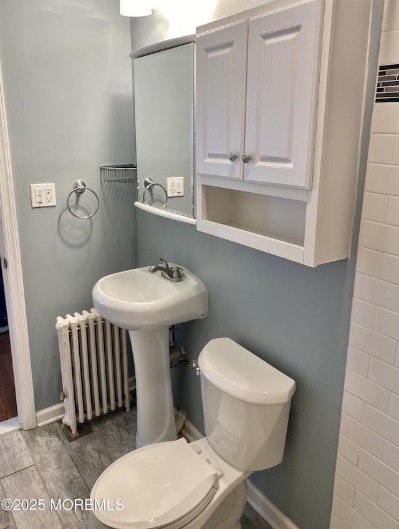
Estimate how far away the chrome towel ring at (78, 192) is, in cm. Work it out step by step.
Endpoints: (82, 180), (82, 219)
Real size ≈ 19.6 cm
Size in the image = 219 − 180 = 39 px
Focal length ≈ 430 px
Depth = focal length × real size ÷ size in the image = 430 × 19.6 ÷ 39 = 216.1 cm
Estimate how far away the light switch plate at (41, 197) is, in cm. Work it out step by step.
Endpoints: (30, 195), (55, 195)
Real size ≈ 12.1 cm
Size in the image = 55 − 30 = 25 px
Depth = focal length × real size ÷ size in the image = 430 × 12.1 ÷ 25 = 208.1 cm
